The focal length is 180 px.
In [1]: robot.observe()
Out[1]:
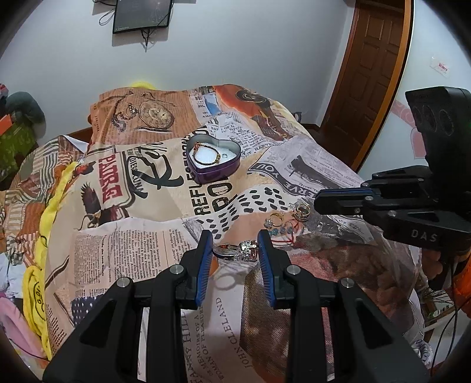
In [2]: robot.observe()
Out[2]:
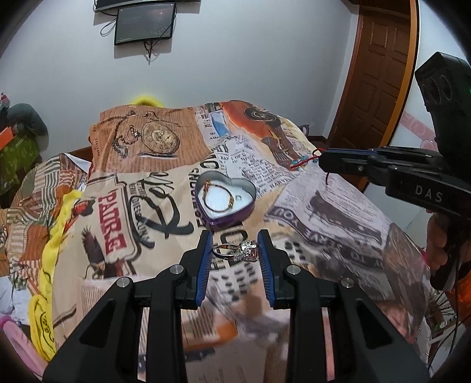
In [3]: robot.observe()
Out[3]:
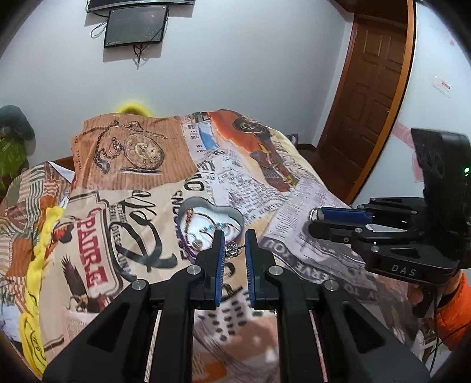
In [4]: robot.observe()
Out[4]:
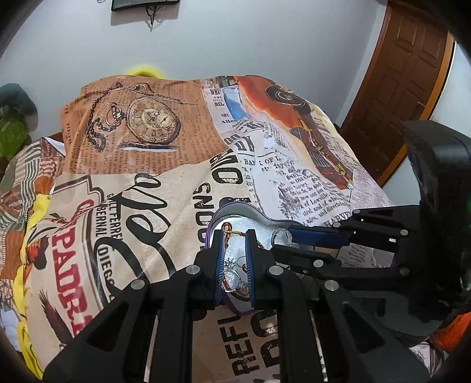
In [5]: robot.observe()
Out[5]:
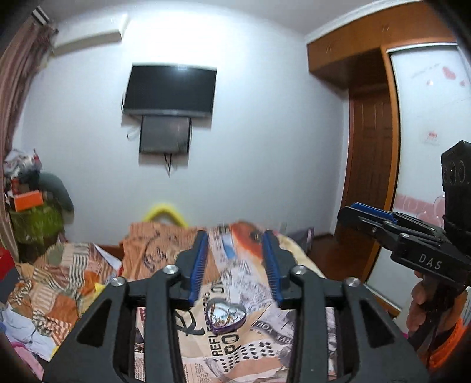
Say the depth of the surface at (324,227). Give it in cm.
216.2
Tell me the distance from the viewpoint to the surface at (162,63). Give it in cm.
111.6
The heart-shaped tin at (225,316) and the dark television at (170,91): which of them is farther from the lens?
dark television
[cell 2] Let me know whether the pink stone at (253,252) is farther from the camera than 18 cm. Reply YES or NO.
NO.
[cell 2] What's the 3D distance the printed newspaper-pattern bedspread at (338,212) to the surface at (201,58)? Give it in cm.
132.3
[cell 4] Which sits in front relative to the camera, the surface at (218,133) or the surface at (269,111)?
surface at (218,133)
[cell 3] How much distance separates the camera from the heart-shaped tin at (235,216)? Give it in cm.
27.7
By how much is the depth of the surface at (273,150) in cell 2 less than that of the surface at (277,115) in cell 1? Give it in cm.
14.1
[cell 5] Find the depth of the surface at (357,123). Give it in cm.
173.4
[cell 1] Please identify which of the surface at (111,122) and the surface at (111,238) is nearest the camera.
surface at (111,238)
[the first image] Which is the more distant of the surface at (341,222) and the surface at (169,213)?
surface at (169,213)
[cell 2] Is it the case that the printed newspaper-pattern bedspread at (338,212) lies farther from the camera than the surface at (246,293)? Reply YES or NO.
YES.
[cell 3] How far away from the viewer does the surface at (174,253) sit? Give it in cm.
23.9
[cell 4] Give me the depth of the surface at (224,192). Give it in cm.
21.0
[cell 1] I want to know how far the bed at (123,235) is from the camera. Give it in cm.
19.2
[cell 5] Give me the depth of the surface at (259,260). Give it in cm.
72.3
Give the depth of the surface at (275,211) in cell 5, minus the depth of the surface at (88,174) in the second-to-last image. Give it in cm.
156.8
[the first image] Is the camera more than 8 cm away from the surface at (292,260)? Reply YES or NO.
YES.
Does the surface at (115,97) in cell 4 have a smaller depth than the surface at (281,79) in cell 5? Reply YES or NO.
YES.
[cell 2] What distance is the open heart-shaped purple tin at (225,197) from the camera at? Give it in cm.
28.9
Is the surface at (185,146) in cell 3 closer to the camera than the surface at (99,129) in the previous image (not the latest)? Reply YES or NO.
NO.
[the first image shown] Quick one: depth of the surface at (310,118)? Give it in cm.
205.4
